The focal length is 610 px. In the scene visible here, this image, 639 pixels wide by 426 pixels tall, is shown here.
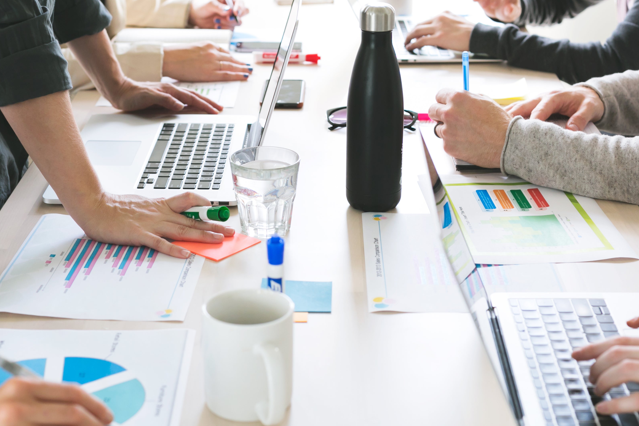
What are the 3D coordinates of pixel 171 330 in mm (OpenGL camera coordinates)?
(-163, -129, -672)

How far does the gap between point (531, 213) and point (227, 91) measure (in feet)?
2.55

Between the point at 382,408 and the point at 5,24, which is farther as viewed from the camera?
the point at 5,24

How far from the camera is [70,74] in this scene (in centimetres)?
139

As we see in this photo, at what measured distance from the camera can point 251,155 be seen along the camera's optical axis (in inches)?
35.6

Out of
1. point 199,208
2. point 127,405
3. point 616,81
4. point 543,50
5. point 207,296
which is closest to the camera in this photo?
point 127,405

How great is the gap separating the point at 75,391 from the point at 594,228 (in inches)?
27.9

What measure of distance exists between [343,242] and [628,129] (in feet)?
2.29

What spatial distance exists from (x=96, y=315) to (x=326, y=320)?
0.26m

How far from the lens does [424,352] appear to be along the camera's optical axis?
66 cm

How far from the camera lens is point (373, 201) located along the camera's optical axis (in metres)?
0.91

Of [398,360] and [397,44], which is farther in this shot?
[397,44]

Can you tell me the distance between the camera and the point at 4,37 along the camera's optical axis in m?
0.77

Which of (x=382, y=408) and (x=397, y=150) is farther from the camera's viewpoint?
(x=397, y=150)

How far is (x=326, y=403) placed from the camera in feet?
1.94

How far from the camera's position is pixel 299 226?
0.90 meters

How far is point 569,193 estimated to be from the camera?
3.18 feet

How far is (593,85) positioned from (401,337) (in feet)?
2.52

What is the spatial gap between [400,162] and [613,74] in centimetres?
60

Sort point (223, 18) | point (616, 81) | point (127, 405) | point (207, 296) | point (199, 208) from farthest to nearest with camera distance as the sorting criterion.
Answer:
point (223, 18), point (616, 81), point (199, 208), point (207, 296), point (127, 405)

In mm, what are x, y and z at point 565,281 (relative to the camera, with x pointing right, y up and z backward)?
(307, -85, -769)

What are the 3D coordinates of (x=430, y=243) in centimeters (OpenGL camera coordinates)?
(15, -4, -85)

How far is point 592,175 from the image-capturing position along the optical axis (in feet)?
3.08
